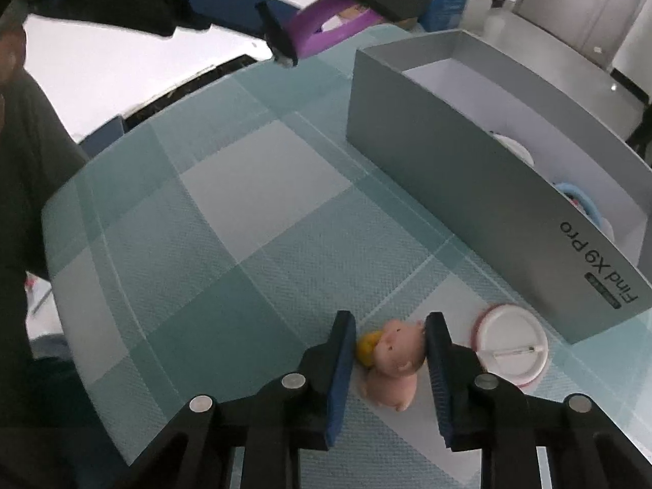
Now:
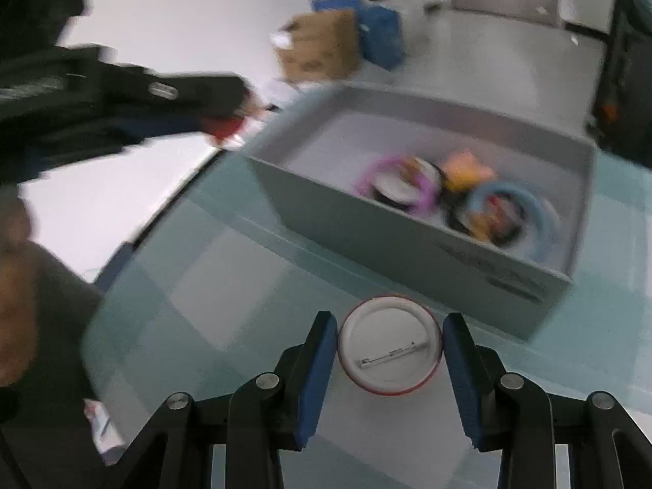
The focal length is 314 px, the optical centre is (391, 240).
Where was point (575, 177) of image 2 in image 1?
[641, 212]
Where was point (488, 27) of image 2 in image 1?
[542, 43]
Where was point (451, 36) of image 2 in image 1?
[505, 36]
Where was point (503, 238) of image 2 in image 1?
hidden
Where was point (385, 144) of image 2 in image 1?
[474, 106]
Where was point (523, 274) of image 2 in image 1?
[624, 278]
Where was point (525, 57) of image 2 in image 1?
[566, 84]
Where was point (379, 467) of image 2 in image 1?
[413, 443]
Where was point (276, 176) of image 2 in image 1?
[388, 82]
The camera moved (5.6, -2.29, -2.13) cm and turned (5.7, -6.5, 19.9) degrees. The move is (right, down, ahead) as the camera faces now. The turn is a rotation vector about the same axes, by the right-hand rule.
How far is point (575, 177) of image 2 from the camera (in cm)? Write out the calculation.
In image 1: (641, 212)
Lens distortion: too large to triangulate
Depth by eye ~ 16.2 cm
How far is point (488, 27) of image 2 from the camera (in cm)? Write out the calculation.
In image 1: (542, 43)
Lens distortion: too large to triangulate
Depth by eye ~ 163.0 cm
